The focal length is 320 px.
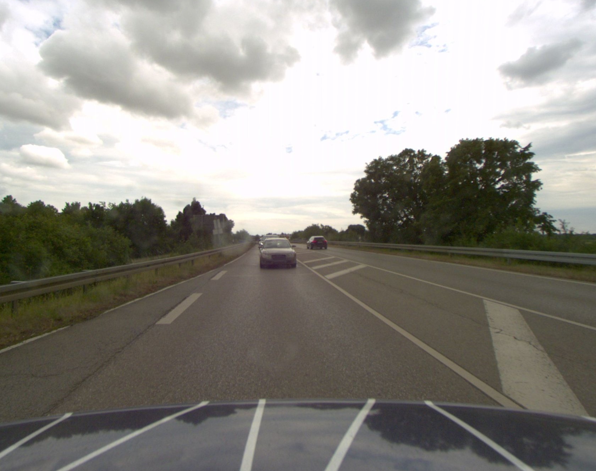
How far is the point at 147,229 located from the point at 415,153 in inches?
1442

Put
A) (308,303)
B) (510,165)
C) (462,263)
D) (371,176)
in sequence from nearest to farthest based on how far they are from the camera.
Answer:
1. (308,303)
2. (462,263)
3. (510,165)
4. (371,176)

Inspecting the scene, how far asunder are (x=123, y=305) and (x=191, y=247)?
13.1 meters

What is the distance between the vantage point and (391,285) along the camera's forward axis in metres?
10.2

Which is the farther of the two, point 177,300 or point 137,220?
point 137,220

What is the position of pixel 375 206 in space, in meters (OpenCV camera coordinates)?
(7.63, -2.91, 33.93)

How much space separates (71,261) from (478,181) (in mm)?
27848

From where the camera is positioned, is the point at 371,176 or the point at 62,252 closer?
the point at 62,252

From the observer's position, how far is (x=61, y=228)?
21704mm

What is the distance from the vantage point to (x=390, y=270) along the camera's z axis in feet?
47.6

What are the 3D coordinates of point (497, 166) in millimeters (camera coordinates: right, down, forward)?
(13558, -4726, 24023)

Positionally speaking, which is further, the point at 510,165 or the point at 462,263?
the point at 510,165

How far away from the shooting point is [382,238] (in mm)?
33076

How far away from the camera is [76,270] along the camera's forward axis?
19.4m

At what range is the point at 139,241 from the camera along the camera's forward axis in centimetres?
4603

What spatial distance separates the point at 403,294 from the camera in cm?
903

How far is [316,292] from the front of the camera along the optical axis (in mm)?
9318

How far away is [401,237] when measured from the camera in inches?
1141

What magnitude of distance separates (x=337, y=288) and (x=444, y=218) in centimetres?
1757

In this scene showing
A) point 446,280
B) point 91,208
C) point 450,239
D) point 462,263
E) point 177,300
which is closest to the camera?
point 177,300

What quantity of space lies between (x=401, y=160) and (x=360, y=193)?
4932 millimetres

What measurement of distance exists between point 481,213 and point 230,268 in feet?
57.4

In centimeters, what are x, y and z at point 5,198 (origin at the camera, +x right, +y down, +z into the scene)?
(-4826, -599, 4818)
